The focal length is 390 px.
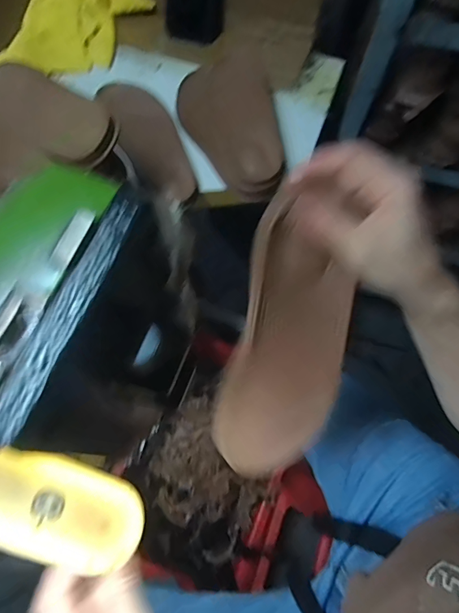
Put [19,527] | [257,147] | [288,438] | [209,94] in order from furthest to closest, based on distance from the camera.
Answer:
[209,94], [257,147], [288,438], [19,527]

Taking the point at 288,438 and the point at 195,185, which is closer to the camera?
the point at 288,438

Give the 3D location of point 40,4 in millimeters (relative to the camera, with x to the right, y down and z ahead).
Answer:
(-327, -521, 654)

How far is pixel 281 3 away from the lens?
2.011ft

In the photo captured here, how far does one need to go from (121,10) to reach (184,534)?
1080 millimetres

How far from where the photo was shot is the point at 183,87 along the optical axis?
60.4 cm

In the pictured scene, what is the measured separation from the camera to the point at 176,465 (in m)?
0.887

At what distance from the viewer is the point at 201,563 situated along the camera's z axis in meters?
0.907

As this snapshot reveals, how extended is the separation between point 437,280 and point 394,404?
1.442 feet

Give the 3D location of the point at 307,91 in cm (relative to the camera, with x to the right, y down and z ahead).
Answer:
(12.1, -33.8, 61.8)

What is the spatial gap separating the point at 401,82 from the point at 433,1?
11.4 cm

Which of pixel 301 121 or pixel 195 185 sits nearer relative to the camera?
pixel 195 185

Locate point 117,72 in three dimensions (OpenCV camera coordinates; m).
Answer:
(-0.188, -0.390, 0.639)

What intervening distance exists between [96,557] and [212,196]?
1.513 ft

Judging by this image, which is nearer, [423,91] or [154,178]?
[154,178]

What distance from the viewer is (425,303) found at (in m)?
0.279

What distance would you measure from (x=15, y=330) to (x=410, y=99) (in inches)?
27.13

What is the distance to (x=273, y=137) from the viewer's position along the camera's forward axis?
1.688 feet

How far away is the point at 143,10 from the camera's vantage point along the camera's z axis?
680mm

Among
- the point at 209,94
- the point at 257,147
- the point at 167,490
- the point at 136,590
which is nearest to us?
the point at 136,590

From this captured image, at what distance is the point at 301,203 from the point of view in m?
0.259

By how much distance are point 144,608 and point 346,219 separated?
0.318 m

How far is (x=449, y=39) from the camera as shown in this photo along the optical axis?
0.512 meters
